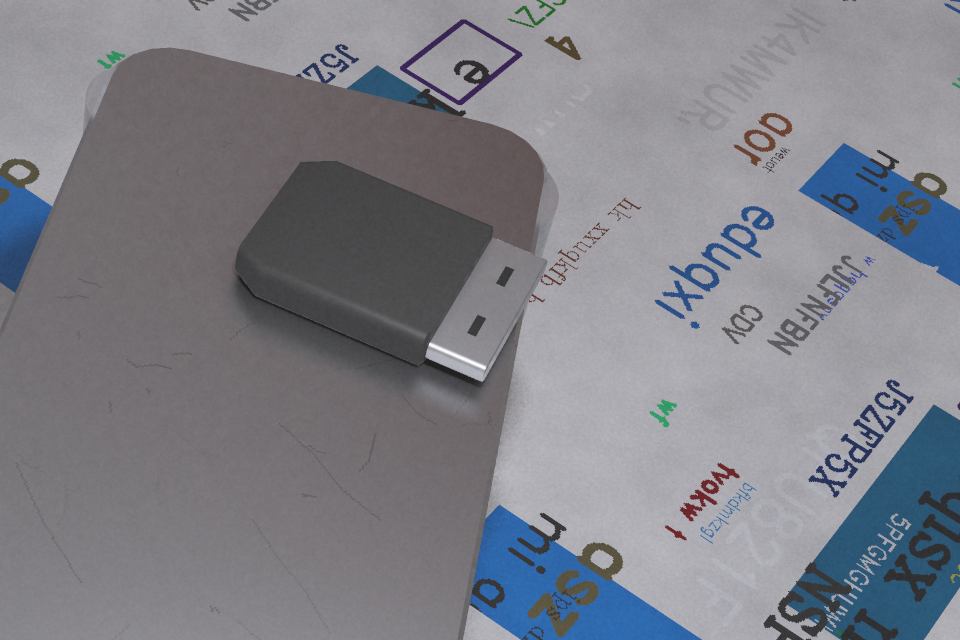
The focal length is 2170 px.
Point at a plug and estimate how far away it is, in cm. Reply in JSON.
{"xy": [388, 268], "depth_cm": 41.0}
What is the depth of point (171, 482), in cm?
37.7
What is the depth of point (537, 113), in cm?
72.1
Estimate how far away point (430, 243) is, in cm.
41.7
